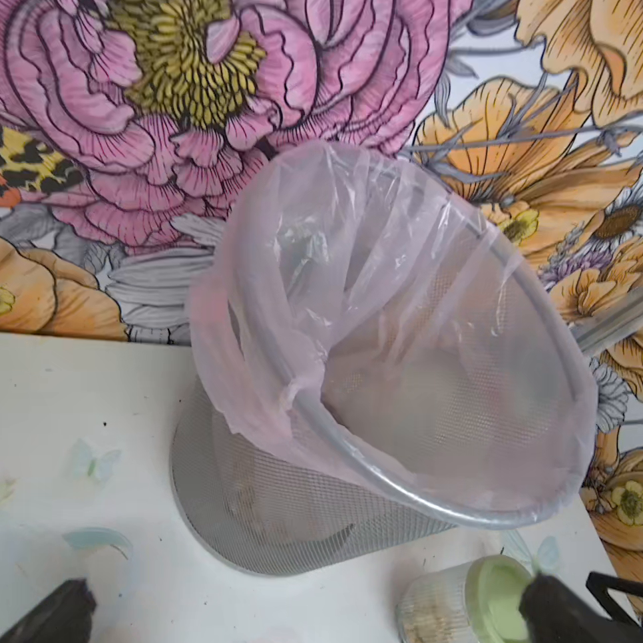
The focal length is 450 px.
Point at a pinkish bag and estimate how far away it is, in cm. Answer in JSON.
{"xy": [393, 363], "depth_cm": 45.3}
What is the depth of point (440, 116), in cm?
36.1
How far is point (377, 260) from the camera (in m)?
0.367
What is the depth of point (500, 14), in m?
0.306
